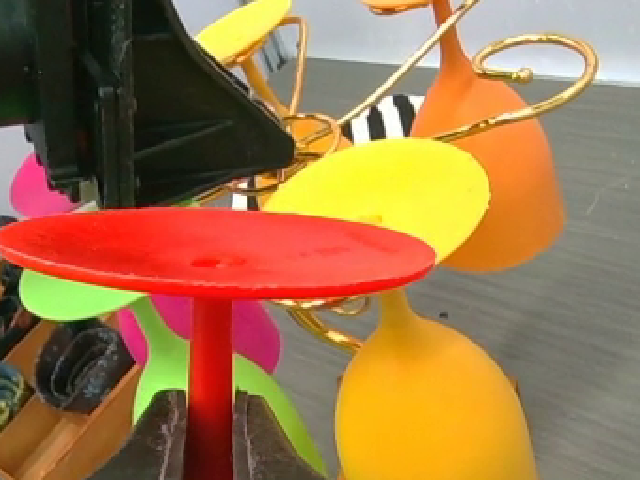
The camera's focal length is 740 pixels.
The z-distance from the camera to the spot at [420, 362] is 27 centimeters.
For the spot at [262, 17] versus the spot at [117, 226], closer to the camera is the spot at [117, 226].
From where the picture was taken, the spot at [625, 138] is about 76 centimeters away.
From the viewpoint of this photo, the spot at [313, 226] is 15 centimeters away.
From the lens, the spot at [473, 445] is about 28 centimeters away.
The camera sees the spot at [42, 187] at a depth of 34 centimeters.
